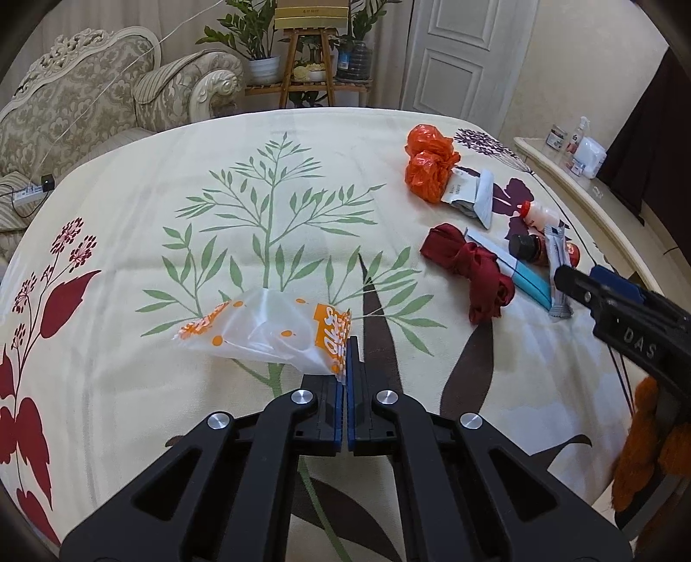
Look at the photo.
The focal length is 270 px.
> How far is the surface at 191,188 from me, looking through this camera (m)? No need to be exact.
0.20 meters.
> For this image, is the camera closer to the surface at 337,132 or not, when compared with the surface at 210,392?
No.
> The surface at 231,366 and the surface at 210,392: distance (m)? No need to be exact.
0.02 meters.
> Calculate the distance from the surface at 247,75 to the surface at 343,484. Answer in m. No need to be exact.
1.34 meters.
> Going by depth from the camera, is the surface at 343,484 the nearer one relative to the surface at 247,75?
Yes.
> Which is closer: the surface at 372,438, the surface at 231,366?
The surface at 372,438.
